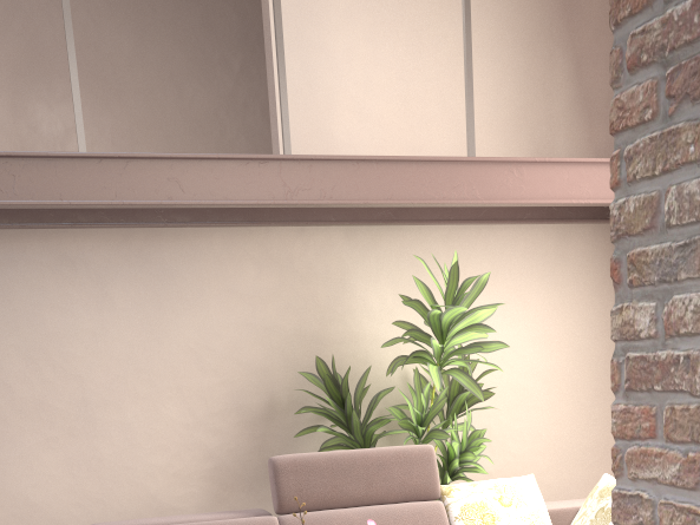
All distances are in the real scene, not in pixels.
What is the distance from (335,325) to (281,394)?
47 centimetres

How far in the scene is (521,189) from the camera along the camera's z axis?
5.43 m

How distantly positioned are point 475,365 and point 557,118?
1.49m

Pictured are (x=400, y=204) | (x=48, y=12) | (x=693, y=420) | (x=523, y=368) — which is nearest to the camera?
(x=693, y=420)

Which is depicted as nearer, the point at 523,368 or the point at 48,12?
the point at 523,368

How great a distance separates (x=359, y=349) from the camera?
5866mm

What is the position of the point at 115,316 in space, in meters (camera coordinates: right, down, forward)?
(-1.16, 0.27, 5.54)

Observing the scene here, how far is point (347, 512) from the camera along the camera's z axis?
475 cm

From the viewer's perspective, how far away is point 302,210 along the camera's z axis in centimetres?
584

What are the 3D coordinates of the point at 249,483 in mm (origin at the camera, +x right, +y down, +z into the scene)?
(-538, 1115, 5627)

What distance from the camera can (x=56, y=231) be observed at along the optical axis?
5.52 metres

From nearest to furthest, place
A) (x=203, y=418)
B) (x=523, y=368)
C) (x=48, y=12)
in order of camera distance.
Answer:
(x=203, y=418) → (x=523, y=368) → (x=48, y=12)

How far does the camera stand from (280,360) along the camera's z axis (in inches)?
226

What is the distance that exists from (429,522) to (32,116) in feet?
12.9

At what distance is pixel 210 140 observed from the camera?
7.62 metres

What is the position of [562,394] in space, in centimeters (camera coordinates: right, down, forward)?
(121, 71, 617)

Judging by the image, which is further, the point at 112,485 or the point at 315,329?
the point at 315,329

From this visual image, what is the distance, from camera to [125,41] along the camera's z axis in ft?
24.7

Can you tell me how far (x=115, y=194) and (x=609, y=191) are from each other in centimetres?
235

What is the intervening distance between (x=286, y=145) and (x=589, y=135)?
2097 millimetres

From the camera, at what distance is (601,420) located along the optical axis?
623 centimetres

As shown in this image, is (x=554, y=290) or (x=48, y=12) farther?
(x=48, y=12)

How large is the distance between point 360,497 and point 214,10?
395 centimetres
